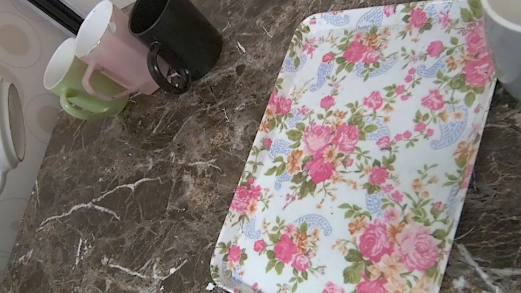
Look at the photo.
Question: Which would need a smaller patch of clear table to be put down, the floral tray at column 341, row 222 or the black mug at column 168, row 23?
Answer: the black mug

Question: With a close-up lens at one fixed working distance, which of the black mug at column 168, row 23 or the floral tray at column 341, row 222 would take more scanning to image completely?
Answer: the floral tray

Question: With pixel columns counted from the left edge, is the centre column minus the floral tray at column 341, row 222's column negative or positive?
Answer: negative

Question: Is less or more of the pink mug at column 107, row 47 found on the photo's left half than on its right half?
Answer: more

